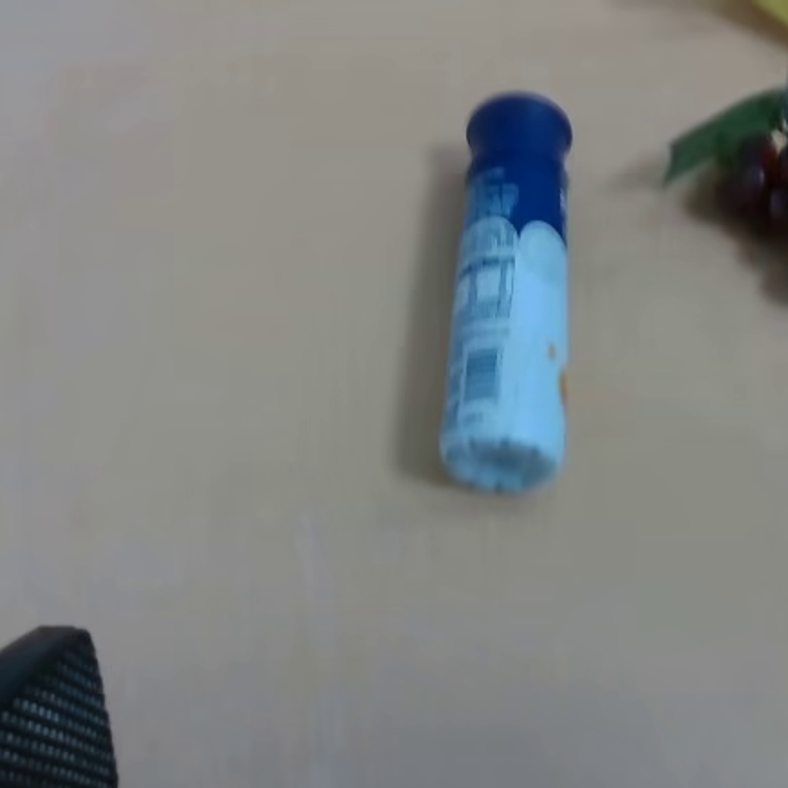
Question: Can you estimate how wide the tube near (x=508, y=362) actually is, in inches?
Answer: Around 1.8 in

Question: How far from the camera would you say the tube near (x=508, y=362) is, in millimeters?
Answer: Around 426 mm

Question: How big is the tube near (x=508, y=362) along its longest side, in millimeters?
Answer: Around 177 mm

